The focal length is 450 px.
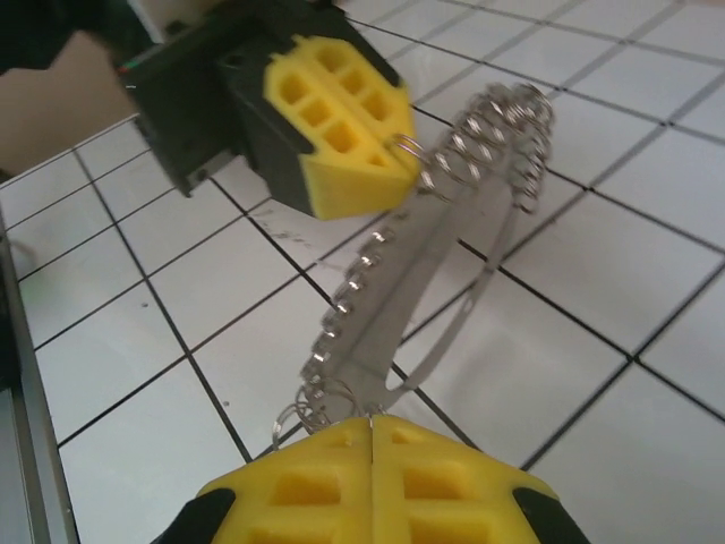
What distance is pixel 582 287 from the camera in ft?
0.927

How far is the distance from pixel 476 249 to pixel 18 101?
0.612 meters

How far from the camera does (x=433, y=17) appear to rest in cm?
57.4

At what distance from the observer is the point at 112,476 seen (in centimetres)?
26.9

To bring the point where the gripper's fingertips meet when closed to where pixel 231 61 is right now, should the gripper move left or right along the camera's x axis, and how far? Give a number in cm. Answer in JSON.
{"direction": "left", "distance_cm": 4.9}

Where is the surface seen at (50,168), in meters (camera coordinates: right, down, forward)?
(-0.378, -0.131, 0.537)

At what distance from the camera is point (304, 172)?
0.151 m

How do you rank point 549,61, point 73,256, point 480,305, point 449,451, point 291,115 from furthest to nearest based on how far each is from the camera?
1. point 549,61
2. point 73,256
3. point 480,305
4. point 291,115
5. point 449,451

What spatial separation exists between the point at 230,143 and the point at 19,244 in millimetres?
393

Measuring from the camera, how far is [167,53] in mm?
151

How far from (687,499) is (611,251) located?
0.496 ft

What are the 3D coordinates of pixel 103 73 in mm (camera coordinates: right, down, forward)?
(-350, -276, 600)

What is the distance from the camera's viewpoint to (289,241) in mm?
366

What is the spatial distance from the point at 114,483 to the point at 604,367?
0.963ft

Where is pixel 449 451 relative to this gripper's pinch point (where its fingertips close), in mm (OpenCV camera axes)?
(12, -6, -20)

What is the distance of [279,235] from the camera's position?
1.224 feet

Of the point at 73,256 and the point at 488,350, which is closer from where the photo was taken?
the point at 488,350

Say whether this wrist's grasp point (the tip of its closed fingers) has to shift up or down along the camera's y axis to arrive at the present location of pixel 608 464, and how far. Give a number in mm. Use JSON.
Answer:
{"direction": "down", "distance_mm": 58}

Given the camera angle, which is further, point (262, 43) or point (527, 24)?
point (527, 24)

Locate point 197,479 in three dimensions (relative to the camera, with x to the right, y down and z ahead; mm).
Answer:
(-95, 118, 257)

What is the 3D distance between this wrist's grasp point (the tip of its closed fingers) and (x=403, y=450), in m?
0.020

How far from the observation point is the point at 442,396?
25.8 centimetres

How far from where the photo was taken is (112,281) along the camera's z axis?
1.253 feet

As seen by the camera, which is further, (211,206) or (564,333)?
(211,206)

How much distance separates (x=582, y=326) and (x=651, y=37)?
35.4cm

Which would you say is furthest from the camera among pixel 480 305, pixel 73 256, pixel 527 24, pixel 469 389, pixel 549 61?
pixel 527 24

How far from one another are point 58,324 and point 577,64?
0.531 metres
